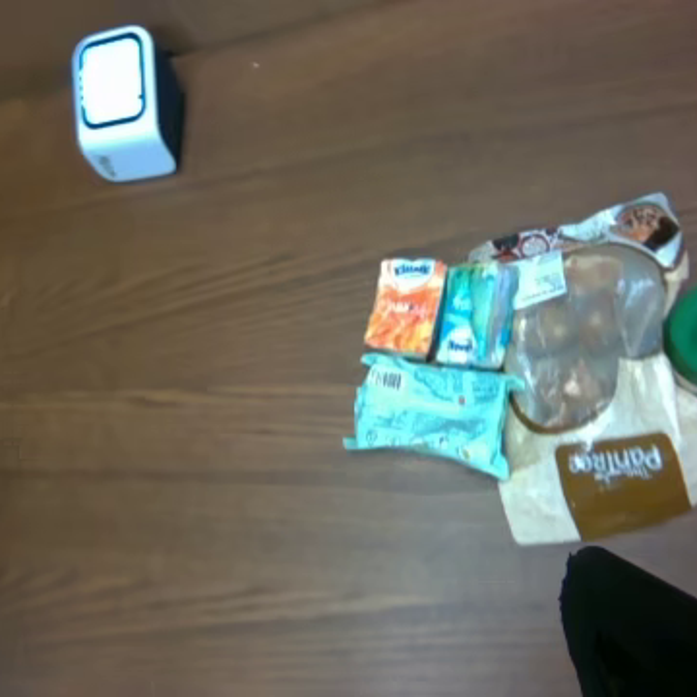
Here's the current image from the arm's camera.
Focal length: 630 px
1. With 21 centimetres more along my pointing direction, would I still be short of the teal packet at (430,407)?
Yes.
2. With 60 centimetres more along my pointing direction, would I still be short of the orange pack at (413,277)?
No.
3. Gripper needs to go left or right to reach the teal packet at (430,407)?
The answer is right.
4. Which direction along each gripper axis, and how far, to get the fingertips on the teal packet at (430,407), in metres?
You'd move 0.121 metres right, 0.162 metres down and 0.332 metres forward.
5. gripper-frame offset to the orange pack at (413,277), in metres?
The fingertips will meet the orange pack at (413,277) after a gripper-frame move of 0.114 metres right, 0.084 metres down and 0.399 metres forward.
